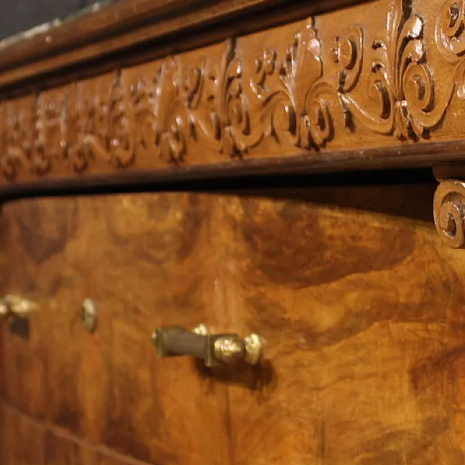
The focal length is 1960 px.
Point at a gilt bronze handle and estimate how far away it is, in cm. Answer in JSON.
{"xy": [207, 345], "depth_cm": 146.0}
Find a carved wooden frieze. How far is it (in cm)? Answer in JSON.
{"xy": [259, 96], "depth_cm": 135.4}
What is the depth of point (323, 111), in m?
1.273
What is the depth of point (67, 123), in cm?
172.4
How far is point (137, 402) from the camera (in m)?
1.632
